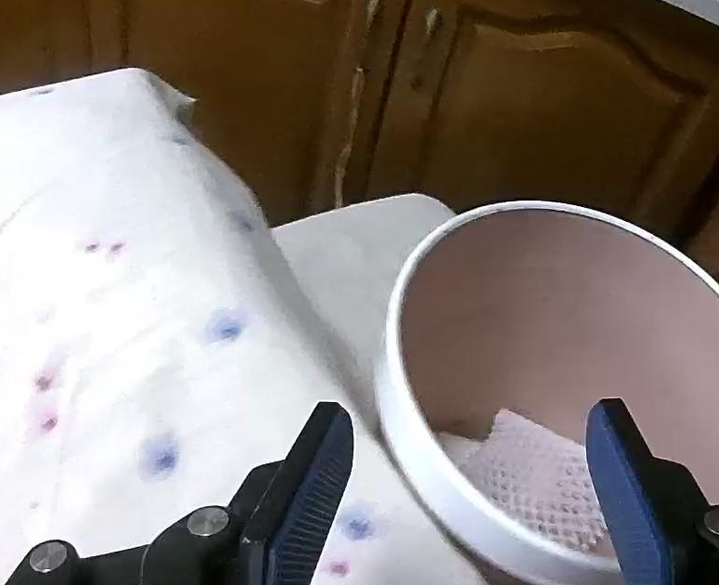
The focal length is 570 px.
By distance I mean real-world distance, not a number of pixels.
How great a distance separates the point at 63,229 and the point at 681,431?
0.35 metres

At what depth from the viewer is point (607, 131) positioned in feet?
2.10

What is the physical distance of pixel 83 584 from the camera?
0.244 ft

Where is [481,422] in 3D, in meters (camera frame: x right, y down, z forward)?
(0.084, 0.093, 0.393)

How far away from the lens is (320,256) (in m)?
0.56

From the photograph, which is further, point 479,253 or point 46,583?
point 479,253

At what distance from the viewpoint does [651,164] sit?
65.7cm

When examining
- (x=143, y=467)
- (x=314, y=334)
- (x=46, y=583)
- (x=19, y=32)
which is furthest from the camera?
(x=19, y=32)

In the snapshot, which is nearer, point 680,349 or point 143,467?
point 143,467

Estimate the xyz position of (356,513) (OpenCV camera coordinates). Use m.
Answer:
(-0.003, 0.077, 0.190)

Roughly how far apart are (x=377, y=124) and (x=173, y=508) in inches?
24.00

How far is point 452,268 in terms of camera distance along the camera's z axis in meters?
0.28

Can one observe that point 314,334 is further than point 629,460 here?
Yes

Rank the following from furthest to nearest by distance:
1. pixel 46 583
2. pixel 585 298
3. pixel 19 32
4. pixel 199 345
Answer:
pixel 19 32
pixel 585 298
pixel 199 345
pixel 46 583

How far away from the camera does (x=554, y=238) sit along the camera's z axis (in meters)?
0.30

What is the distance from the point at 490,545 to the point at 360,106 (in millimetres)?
604

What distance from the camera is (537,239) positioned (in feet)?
0.97

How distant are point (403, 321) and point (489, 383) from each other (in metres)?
0.17

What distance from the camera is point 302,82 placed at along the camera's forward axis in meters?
0.69

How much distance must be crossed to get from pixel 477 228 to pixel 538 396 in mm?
156

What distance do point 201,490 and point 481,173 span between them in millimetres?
626

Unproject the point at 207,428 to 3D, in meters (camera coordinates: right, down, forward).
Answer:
(-0.057, 0.050, 0.204)

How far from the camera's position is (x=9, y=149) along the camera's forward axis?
11.11 inches
